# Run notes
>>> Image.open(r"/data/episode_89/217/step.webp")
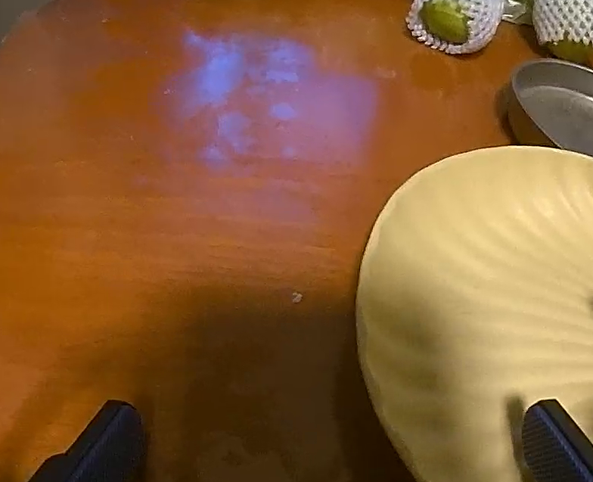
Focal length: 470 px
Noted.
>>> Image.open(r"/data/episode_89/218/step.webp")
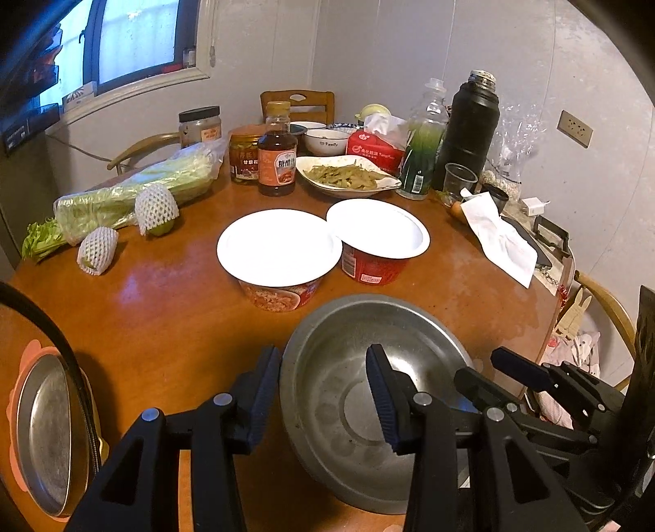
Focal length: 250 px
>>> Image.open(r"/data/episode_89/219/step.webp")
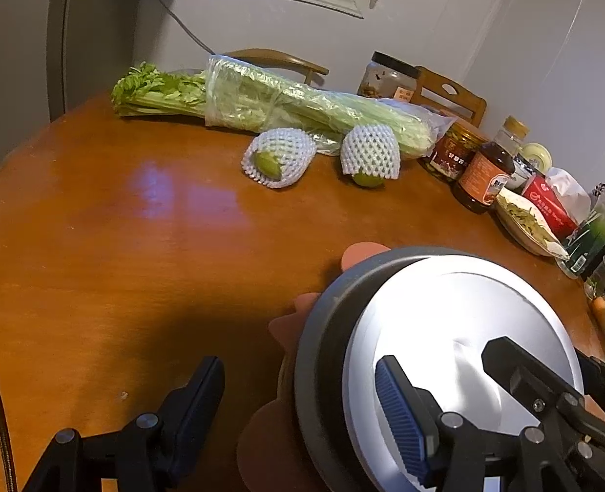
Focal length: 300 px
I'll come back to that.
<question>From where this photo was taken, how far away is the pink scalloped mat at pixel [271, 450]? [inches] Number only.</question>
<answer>3.6</answer>
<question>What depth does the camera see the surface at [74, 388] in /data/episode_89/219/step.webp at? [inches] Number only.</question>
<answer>4.2</answer>
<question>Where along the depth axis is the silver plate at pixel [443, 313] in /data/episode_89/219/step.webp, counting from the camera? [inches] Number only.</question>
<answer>4.9</answer>
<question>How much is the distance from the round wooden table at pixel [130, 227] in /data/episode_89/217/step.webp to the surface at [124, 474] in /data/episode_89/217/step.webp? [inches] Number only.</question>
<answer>3.6</answer>
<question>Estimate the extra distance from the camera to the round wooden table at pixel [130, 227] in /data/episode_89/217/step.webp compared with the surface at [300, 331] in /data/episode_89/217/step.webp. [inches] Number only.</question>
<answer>0.9</answer>
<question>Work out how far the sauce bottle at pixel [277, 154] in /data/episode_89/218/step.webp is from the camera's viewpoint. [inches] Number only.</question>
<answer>12.8</answer>
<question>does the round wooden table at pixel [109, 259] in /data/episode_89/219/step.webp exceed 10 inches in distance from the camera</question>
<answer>no</answer>
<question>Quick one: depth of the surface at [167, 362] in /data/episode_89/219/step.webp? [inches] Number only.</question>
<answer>5.4</answer>
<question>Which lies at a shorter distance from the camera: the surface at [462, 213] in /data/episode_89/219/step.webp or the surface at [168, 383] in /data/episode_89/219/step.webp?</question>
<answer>surface at [168, 383] in /data/episode_89/219/step.webp</answer>
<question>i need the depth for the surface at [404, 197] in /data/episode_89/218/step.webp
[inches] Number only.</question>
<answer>16.9</answer>
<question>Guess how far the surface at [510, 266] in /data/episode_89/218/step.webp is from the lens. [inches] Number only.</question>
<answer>12.5</answer>
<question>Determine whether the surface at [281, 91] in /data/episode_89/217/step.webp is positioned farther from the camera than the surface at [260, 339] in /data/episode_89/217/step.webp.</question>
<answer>yes</answer>
